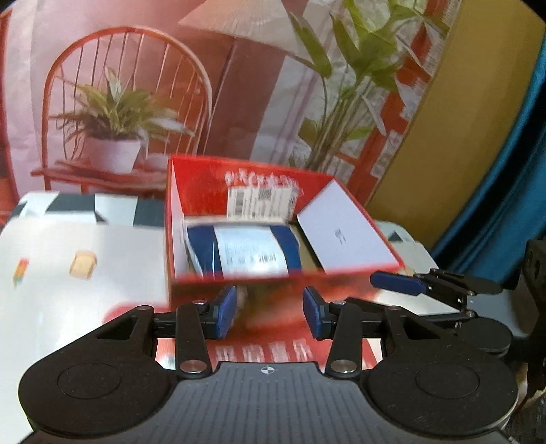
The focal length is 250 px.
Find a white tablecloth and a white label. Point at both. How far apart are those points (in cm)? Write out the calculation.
White tablecloth: pixel (85, 273), depth ≈ 27.7 cm
White label: pixel (244, 251), depth ≈ 33.3 cm
Gap across the image ≈ 22.0 cm
Depth gap = 33.3 − 27.7 = 5.6 cm
Straight-line distance = √(gap across the image² + depth gap²) = √(22.0² + 5.6²) = 22.7 cm
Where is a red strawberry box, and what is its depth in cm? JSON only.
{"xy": [259, 177], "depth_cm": 40.1}
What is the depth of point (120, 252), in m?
0.325
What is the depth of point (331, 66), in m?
0.439
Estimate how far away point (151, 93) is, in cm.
40.6
